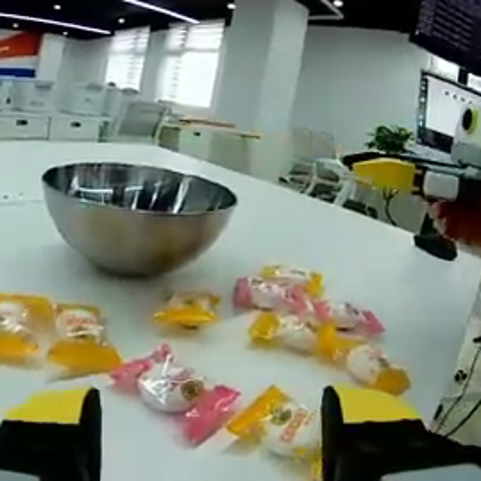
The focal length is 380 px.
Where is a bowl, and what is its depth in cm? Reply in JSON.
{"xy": [142, 220], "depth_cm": 29.2}
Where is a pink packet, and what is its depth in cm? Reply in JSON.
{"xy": [170, 387], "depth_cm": 20.5}
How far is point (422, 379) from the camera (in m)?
0.260
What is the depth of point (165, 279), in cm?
38.0
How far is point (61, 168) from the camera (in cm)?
38.6
